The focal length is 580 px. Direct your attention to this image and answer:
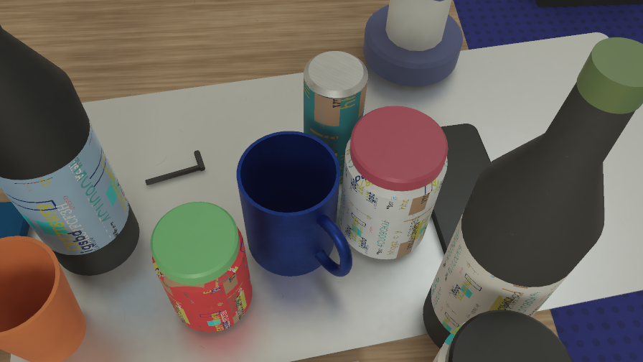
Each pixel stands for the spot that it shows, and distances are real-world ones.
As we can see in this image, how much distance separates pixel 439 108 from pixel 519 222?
1.079ft

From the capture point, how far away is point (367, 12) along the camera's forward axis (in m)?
0.720

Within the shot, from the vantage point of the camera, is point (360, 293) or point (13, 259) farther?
point (360, 293)

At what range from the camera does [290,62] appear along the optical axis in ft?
2.195

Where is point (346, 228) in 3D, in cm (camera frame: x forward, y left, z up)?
(51.8, -2.3, -4.2)

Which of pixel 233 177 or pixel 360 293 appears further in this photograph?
pixel 233 177

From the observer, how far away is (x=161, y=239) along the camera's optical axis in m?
0.416

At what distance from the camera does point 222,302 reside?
44.3 centimetres

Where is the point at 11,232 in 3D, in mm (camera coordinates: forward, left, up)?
(524, 278, -46)

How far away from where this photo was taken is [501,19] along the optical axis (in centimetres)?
208.1

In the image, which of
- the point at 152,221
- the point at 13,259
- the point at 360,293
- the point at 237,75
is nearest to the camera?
the point at 13,259

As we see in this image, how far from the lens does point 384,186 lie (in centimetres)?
43.6

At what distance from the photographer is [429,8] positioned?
0.585 metres

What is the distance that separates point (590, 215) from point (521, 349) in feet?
0.289

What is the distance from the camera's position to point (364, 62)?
67.2 cm

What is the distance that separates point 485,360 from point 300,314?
0.199 meters

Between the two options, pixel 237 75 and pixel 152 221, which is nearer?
pixel 152 221

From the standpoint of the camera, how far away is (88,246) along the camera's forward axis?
47.5cm

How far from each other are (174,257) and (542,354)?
24.5 centimetres

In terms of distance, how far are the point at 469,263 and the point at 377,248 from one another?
0.144 m

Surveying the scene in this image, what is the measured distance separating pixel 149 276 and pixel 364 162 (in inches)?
8.79

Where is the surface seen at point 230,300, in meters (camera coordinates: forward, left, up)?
(0.450, 0.070, -0.092)

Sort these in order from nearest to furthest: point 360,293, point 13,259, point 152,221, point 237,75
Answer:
point 13,259, point 360,293, point 152,221, point 237,75
